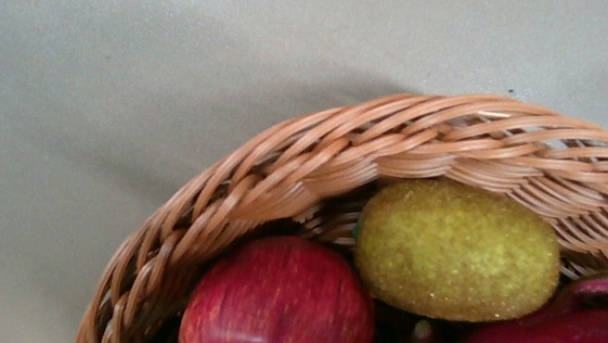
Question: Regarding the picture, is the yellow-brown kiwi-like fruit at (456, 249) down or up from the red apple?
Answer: up

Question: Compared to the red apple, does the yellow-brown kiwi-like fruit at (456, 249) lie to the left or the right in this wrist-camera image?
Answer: right

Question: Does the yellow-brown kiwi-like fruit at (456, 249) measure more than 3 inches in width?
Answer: No

